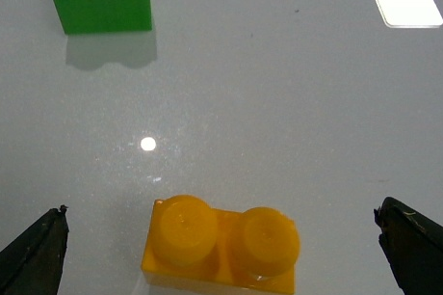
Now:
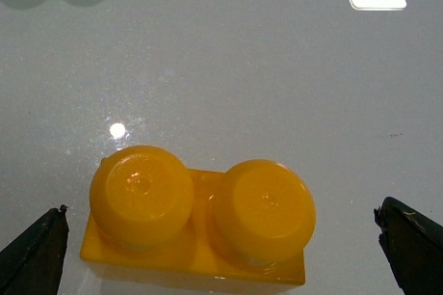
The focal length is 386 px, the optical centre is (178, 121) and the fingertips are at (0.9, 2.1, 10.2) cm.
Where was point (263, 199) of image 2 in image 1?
[263, 235]
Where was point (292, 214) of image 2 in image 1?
[283, 245]
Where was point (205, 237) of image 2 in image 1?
[225, 258]
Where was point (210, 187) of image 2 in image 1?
[230, 223]
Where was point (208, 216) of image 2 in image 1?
[227, 244]
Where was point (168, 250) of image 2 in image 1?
[200, 266]
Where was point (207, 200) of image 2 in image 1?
[227, 232]
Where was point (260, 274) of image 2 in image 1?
[262, 286]
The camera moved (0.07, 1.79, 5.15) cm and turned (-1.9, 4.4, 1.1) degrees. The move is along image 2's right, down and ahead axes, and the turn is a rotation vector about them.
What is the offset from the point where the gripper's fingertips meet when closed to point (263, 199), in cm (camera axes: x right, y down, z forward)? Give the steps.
Same point in image 1: (263, 235)
Lens distortion: small
Without the rotation = (263, 235) rotated by (1.9, -4.4, -1.1) degrees = (234, 218)
Disparity in x = 234 - 263 = -29 px
Pixels from centre = 234 - 178 = 56 px
Depth = (focal length · move right - pixels from centre · move ahead) / disparity = (386 · 0.07 - 56 · 5.15) / (-29) = (27.02 - 288.4) / (-29) = -261.38 / (-29) = 9.0 cm
Right of the camera = (x - centre x) · depth / focal length = (263 - 178) · 9.0 / 386 = 2.0 cm
Down from the camera = (y - centre y) · depth / focal length = (199 - 121) · 9.0 / 386 = 1.8 cm
Offset = (right, down, depth) - fingertips = (2.0, 1.8, 9.0) - (0.9, 2.1, 10.2) = (1.1, -0.3, -1.2) cm
Is that point where the fingertips would close? yes
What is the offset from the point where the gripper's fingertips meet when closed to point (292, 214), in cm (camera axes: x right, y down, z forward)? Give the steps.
Same point in image 1: (283, 245)
Lens distortion: small
Without the rotation = (283, 245) rotated by (1.9, -4.4, -1.1) degrees = (253, 227)
Disparity in x = 253 - 292 = -39 px
Pixels from centre = 253 - 178 = 75 px
Depth = (focal length · move right - pixels from centre · move ahead) / disparity = (386 · 0.07 - 75 · 5.15) / (-39) = (27.02 - 386.25) / (-39) = -359.23 / (-39) = 9.2 cm
Right of the camera = (x - centre x) · depth / focal length = (292 - 178) · 9.2 / 386 = 2.7 cm
Down from the camera = (y - centre y) · depth / focal length = (214 - 121) · 9.2 / 386 = 2.2 cm
Offset = (right, down, depth) - fingertips = (2.7, 2.2, 9.2) - (0.9, 2.1, 10.2) = (1.8, 0.1, -1.0) cm
Is that point where the fingertips would close? yes
